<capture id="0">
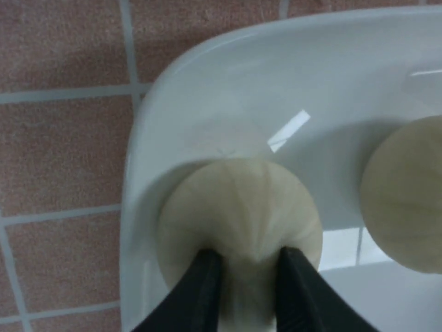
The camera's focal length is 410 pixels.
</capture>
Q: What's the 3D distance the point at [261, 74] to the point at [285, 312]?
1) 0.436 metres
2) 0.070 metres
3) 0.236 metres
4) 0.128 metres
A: 2
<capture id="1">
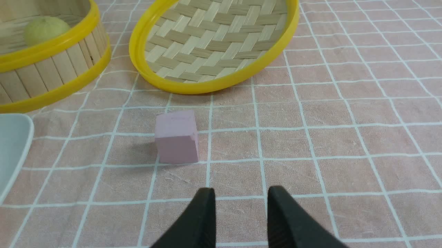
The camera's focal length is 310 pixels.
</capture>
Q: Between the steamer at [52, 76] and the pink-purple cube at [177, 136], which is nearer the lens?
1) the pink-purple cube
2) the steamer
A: 1
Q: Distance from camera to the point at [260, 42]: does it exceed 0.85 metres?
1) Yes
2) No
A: 2
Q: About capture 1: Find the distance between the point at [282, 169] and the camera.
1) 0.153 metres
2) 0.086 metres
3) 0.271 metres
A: 3
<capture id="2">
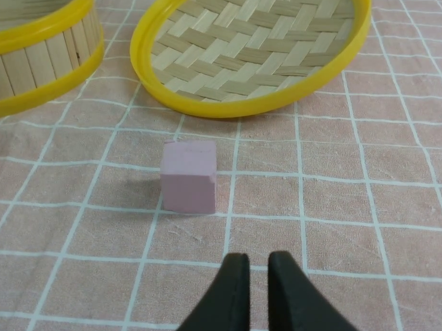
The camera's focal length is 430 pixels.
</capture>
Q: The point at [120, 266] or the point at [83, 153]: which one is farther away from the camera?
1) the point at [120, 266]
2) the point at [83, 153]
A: 2
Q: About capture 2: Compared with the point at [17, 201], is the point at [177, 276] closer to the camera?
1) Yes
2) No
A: 1
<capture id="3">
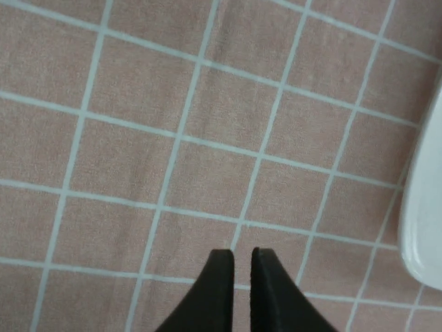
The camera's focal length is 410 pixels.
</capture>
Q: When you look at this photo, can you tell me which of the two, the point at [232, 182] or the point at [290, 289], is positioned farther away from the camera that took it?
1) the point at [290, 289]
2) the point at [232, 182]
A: 2
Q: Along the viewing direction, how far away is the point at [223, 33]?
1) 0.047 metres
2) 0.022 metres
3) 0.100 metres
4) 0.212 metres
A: 4
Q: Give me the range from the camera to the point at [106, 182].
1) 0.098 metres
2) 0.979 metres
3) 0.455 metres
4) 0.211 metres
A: 4
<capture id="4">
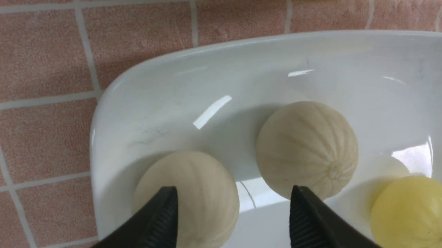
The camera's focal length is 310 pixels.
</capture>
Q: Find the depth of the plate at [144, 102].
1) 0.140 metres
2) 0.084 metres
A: 1
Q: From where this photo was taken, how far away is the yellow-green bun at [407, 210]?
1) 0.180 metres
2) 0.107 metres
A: 1
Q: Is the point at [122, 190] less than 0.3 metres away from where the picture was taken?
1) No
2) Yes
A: 2
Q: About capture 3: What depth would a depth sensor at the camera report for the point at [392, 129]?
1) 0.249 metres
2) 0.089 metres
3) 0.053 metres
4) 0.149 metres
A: 1
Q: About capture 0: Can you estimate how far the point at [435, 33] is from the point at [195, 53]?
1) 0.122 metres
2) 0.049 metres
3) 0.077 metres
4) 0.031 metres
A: 3
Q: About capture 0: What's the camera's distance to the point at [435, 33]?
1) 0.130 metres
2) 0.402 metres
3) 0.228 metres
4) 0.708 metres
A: 1
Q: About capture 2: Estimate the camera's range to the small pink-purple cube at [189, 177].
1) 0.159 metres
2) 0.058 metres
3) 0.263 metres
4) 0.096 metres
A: 3
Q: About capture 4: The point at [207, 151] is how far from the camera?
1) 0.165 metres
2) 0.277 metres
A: 1
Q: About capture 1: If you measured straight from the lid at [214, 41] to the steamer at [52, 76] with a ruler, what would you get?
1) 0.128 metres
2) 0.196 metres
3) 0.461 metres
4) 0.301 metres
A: 2
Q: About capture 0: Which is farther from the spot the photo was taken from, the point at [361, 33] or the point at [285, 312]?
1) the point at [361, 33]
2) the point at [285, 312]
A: 1
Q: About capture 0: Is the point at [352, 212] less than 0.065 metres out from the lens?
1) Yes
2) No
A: 2
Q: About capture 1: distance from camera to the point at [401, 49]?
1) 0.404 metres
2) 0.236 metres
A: 1
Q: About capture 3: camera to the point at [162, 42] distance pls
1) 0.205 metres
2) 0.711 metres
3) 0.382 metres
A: 1
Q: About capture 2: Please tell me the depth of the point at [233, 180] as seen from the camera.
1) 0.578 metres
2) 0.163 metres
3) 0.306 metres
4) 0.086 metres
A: 3
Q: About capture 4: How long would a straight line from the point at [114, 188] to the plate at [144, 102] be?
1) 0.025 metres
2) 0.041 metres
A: 2
